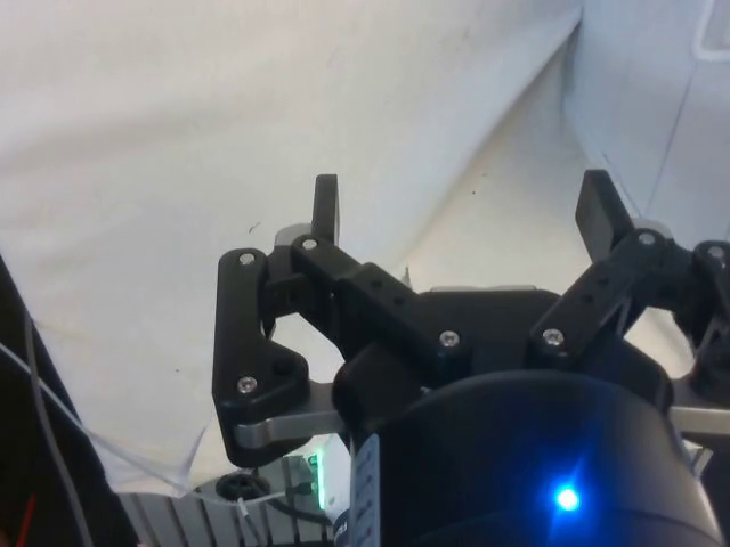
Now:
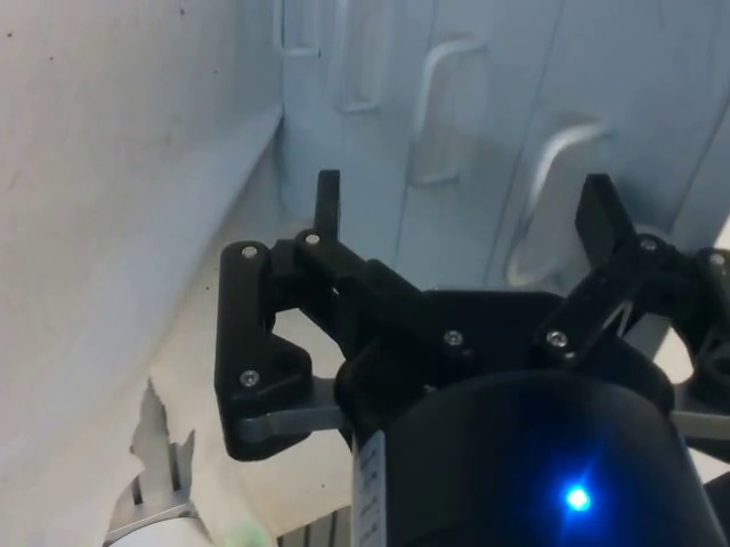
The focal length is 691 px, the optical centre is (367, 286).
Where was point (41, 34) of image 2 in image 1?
out of view
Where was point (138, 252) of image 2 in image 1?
[418, 144]
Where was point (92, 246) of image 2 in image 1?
[381, 133]
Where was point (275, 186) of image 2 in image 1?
[557, 97]
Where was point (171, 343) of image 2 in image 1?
[432, 240]
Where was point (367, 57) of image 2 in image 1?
out of view
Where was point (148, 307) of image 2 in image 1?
[418, 198]
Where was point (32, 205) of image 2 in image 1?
[340, 86]
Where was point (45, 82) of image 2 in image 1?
out of view
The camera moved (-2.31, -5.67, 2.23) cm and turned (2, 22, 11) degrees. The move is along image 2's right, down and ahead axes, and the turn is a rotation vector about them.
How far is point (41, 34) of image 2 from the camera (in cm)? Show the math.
Match in image 1: out of view, so can't triangulate
Depth by eye ≈ 40.8 cm
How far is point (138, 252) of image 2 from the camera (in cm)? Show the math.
Match in image 1: (418, 144)
Lens distortion: small
Corrected for the turn = (418, 144) rotated by (-2, -22, -11) degrees = (120, 181)
Disparity in y = 181 - 252 = -71 px
Pixels from centre = 181 - 286 = -105 px
Depth = (focal length · move down - pixels from centre · move ahead) / disparity = (691 · (-5.67) - (-105) · 2.23) / (-71) = (-3917.97 - (-234.15)) / (-71) = -3683.82 / (-71) = 51.9 cm
